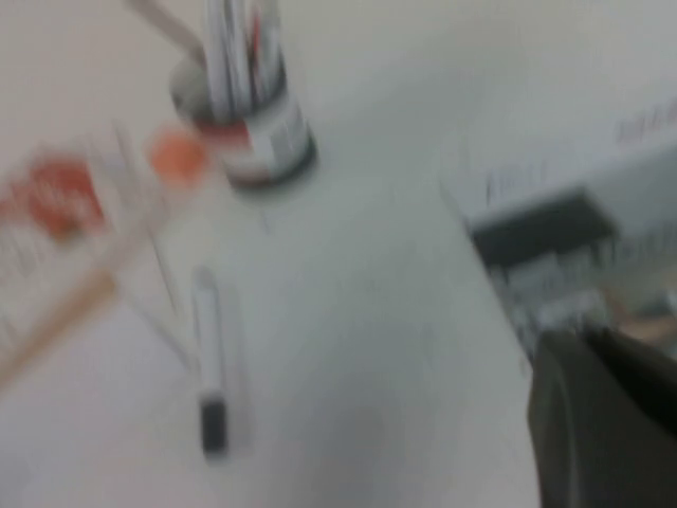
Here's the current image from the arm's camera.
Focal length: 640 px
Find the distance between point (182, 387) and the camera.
16.9 in
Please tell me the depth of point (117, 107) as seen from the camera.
25.7 in
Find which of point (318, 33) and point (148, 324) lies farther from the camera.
Point (318, 33)
